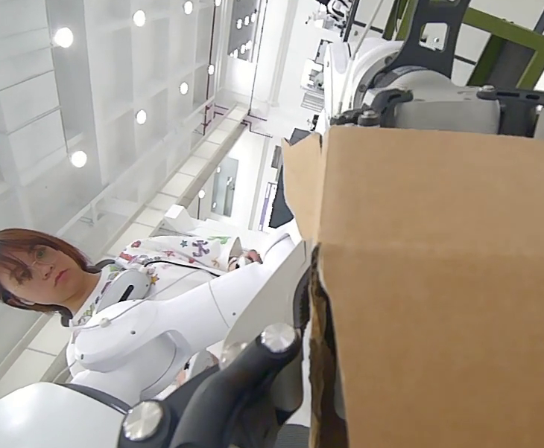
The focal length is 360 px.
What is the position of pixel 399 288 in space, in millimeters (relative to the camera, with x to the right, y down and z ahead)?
(21, 11, 57)

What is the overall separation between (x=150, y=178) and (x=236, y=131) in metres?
1.730

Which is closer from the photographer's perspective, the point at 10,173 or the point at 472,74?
the point at 472,74

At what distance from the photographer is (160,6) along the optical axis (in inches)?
225.76

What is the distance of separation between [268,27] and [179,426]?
6918mm

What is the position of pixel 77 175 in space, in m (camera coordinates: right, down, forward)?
(-2.804, -0.710, 5.609)

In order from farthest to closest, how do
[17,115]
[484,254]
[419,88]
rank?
[17,115] > [419,88] > [484,254]

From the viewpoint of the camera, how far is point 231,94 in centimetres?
704.3

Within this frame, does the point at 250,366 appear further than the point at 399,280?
Yes

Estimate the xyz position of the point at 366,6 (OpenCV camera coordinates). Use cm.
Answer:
(35.6, -84.7, 132.3)

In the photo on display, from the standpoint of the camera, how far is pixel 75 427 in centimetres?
38.0

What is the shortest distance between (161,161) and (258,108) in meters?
1.978

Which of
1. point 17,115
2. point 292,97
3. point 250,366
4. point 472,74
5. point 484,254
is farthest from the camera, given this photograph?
point 292,97

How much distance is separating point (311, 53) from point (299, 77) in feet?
1.385

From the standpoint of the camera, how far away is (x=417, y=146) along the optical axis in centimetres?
10.6

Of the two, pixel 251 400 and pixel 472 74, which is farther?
pixel 472 74

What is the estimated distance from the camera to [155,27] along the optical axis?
5.788 meters

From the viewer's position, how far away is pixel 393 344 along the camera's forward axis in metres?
0.055

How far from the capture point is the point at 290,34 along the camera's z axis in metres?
5.955

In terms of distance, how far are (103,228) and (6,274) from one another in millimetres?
5753

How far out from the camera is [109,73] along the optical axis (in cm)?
536.4

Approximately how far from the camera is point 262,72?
6.456 metres

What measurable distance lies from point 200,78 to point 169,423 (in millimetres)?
7629
